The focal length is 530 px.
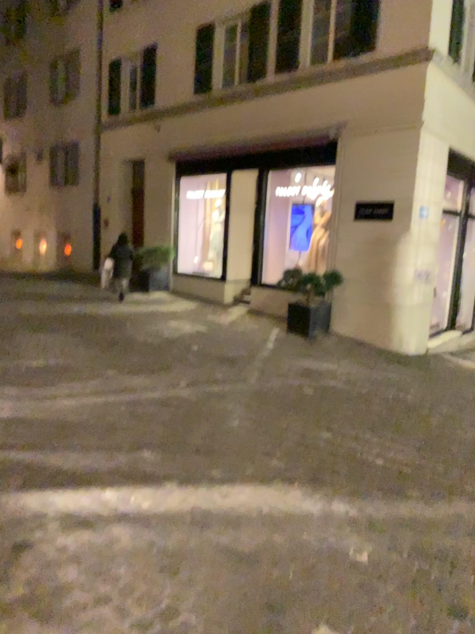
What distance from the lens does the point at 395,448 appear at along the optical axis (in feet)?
14.3

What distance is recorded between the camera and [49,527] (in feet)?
8.10

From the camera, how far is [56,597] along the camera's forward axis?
197cm

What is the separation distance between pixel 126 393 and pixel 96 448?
1.35m

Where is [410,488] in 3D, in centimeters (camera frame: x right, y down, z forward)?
(116, 118, 350)

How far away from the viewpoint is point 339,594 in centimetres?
219

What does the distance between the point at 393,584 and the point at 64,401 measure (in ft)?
10.1

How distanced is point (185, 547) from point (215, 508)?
454 mm

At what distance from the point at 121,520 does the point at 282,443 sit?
5.79 ft

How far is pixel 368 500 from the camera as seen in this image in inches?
126

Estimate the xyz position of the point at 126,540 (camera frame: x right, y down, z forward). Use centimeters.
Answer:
(-51, 106, 242)

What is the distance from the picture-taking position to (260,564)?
2.33 m

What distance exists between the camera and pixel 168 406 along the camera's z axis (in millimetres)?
4648

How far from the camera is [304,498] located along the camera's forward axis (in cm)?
312

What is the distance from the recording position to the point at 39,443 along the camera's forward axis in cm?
351

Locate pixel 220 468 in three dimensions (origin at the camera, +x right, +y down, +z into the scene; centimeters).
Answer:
(-11, 103, 344)
